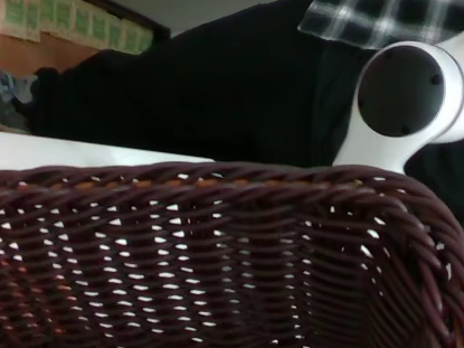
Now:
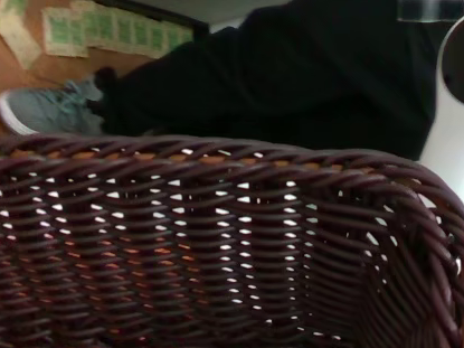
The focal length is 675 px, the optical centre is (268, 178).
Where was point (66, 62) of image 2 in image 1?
[16, 43]
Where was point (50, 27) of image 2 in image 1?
[6, 6]
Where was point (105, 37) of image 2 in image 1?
[61, 25]
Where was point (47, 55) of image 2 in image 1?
out of view
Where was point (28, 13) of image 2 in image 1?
out of view
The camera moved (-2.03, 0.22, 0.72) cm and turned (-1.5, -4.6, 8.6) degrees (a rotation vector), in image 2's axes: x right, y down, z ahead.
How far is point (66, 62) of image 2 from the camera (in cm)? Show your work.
Same point in image 1: (16, 43)
Lens distortion: small
Without the rotation = (16, 43) rotated by (1.5, 4.6, -8.6) degrees = (57, 63)
Parallax in x = 57 − 66 = -9 px, too small to triangulate
Depth by eye ≈ 150.4 cm
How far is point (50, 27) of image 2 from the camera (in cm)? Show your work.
Same point in image 1: (6, 6)
Lens distortion: small
Without the rotation = (6, 6) rotated by (1.5, 4.6, -8.6) degrees = (42, 29)
Parallax in x = 42 − 50 = -8 px, too small to triangulate
Depth by eye ≈ 147.5 cm
